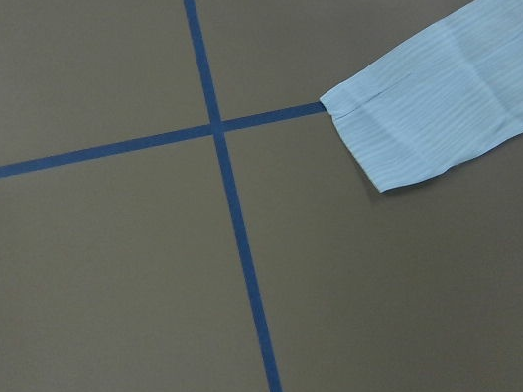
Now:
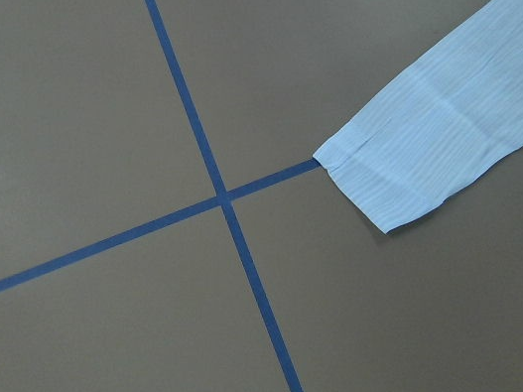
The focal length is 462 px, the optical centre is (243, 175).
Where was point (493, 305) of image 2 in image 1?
[476, 282]
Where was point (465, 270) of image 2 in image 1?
[455, 243]
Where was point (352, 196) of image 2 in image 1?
[354, 148]
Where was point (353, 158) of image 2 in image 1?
[362, 108]
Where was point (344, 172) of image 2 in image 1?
[350, 122]
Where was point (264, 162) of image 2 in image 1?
[267, 96]
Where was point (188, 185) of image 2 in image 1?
[181, 106]
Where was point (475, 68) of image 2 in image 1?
[508, 36]
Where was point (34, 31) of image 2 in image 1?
out of view
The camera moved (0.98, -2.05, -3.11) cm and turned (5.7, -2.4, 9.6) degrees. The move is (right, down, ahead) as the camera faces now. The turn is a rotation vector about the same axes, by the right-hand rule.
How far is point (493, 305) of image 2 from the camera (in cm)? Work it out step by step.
Same point in image 1: (476, 282)
Lens distortion: small
Corrected for the turn = (476, 282) rotated by (-5.7, 2.4, -9.6) degrees = (526, 290)
Shift in x = 526 - 493 = 33 px
Pixels from centre = 526 - 243 = 283 px
Depth = (focal length * move right - pixels from centre * move ahead) / shift = (462 * 0.98 - 283 * (-3.11)) / 33 = (452.76 - (-880.13)) / 33 = 1332.89 / 33 = 40.4 cm
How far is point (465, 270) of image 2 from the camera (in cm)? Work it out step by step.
Same point in image 1: (455, 243)
Lens distortion: small
Corrected for the turn = (455, 243) rotated by (-5.7, 2.4, -9.6) degrees = (495, 253)
Shift in x = 495 - 465 = 30 px
Pixels from centre = 495 - 243 = 252 px
Depth = (focal length * move right - pixels from centre * move ahead) / shift = (462 * 0.98 - 252 * (-3.11)) / 30 = (452.76 - (-783.72)) / 30 = 1236.48 / 30 = 41.2 cm
